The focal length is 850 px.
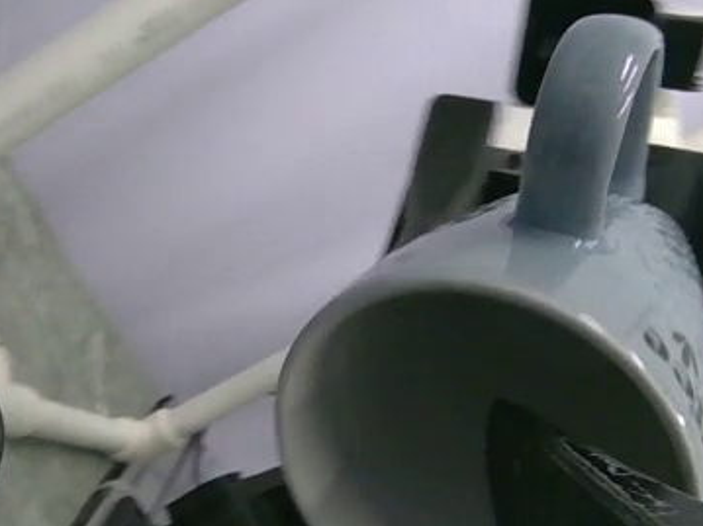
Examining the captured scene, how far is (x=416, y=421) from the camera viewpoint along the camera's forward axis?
0.157 metres

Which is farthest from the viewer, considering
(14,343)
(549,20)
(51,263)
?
(51,263)

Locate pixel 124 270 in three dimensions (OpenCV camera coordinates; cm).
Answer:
(-21.7, 0.8, 79.0)

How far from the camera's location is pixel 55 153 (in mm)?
768

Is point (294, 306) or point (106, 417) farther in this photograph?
point (294, 306)

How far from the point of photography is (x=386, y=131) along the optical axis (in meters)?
0.766

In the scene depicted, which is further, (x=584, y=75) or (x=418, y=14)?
(x=418, y=14)

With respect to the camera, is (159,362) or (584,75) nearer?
(584,75)

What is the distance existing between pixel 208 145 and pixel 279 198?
0.080 metres

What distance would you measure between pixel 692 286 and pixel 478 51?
62.9 centimetres

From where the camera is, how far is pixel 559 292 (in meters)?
0.119

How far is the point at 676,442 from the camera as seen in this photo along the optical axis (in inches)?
4.69

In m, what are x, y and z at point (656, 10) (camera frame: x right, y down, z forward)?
(0.094, -0.078, 0.275)

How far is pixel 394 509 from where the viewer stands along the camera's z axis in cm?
15.5

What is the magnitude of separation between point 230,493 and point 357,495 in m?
0.363

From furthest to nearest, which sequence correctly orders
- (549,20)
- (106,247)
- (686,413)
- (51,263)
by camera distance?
1. (106,247)
2. (51,263)
3. (549,20)
4. (686,413)

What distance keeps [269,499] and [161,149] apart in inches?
15.04

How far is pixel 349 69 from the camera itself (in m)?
0.754

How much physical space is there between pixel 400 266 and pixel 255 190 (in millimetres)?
655

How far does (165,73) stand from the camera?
0.754 m

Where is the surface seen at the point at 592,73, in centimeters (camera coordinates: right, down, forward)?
(3.5, -2.8, 12.9)

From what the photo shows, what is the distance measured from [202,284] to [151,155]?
0.422ft

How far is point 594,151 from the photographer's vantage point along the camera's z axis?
0.130 metres
